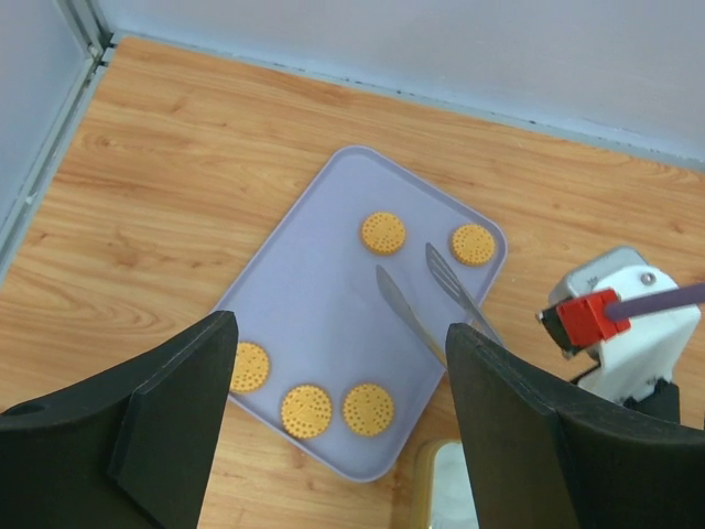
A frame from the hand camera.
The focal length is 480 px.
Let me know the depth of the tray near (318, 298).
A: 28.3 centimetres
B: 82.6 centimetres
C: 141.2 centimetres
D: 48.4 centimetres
D
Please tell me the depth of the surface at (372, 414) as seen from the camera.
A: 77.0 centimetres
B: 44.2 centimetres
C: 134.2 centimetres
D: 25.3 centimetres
B
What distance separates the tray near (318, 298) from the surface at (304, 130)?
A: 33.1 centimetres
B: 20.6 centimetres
B
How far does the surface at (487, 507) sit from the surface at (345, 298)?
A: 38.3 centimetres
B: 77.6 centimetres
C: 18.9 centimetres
A
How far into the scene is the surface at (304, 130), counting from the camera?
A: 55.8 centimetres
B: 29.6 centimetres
A
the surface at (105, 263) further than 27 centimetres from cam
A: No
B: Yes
B
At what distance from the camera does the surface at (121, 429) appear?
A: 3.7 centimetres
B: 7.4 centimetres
B
